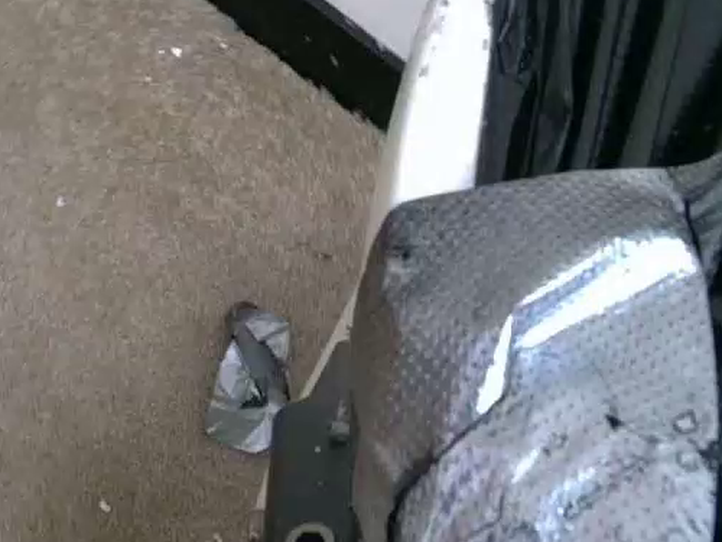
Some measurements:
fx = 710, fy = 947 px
Input: What's the distance to the spot at column 13, row 518 from the camera position? Answer in mm. Format: JSON
Output: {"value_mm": 372}
Input: What is the depth value of the spot at column 114, row 169? Answer in mm. Format: JSON
Output: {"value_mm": 466}
Input: How far does the spot at column 254, row 360 lie from the point of view of this shot? Answer in mm. Format: JSON
Output: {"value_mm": 460}
